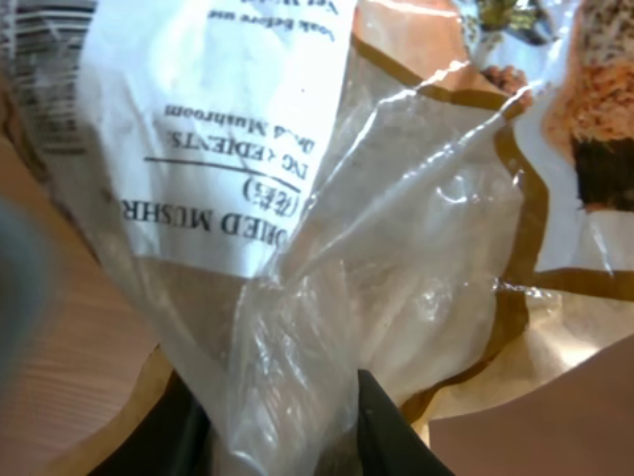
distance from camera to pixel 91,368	18.8 inches
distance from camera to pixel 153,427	2.6 inches
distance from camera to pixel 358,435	3.0 inches
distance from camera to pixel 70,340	19.0 inches
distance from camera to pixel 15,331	17.9 inches
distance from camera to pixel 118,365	19.5 inches
